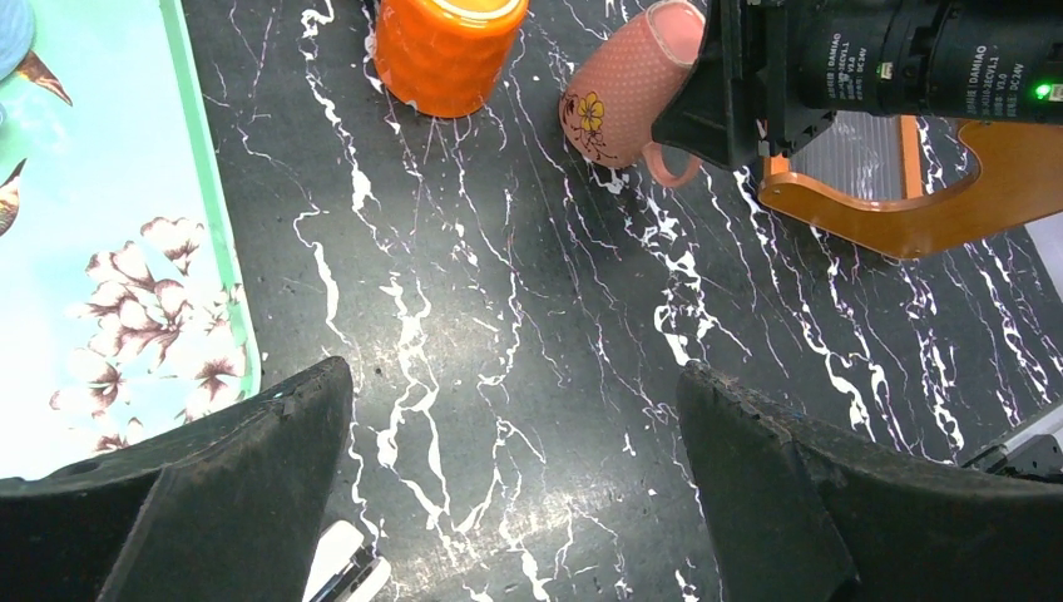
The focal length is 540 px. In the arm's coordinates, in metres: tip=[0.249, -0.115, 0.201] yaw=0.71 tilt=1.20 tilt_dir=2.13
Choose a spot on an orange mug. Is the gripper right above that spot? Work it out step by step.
Orange mug: pixel (445, 50)
Where the gripper would land: (398, 423)
Offset right in the picture ~ 0.002 m
Offset up in the picture ~ 0.212 m
Picture right, in the arm's axes = (cos(yaw), sin(yaw)) = (cos(0.71), sin(0.71)) = (0.758, 0.652)
Picture up, in the arm's axes = (-sin(yaw), cos(yaw)) = (-0.652, 0.758)
Move = offset right * picture right + offset up * picture up = 0.002 * (0.758, 0.652) + 0.212 * (-0.652, 0.758) = (-0.137, 0.162) m
Target = tip + move = (0.249, -0.115) + (-0.137, 0.162) = (0.112, 0.047) m
Length of the move = sqrt((-0.137)**2 + 0.162**2) = 0.212 m
Lined up (within 0.02 m)? 0.212 >= 0.02, so no
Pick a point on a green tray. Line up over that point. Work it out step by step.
Green tray: pixel (113, 188)
Where the gripper would land: (398, 423)
Offset right in the picture ~ -0.163 m
Offset up in the picture ~ 0.119 m
Picture right, in the arm's axes = (cos(yaw), sin(yaw)) = (cos(0.71), sin(0.71)) = (0.758, 0.652)
Picture up, in the arm's axes = (-sin(yaw), cos(yaw)) = (-0.652, 0.758)
Move = offset right * picture right + offset up * picture up = -0.163 * (0.758, 0.652) + 0.119 * (-0.652, 0.758) = (-0.201, -0.016) m
Target = tip + move = (0.249, -0.115) + (-0.201, -0.016) = (0.048, -0.131) m
Length of the move = sqrt((-0.201)**2 + (-0.016)**2) = 0.202 m
Lined up before moving (within 0.02 m)? 0.202 >= 0.02, so no
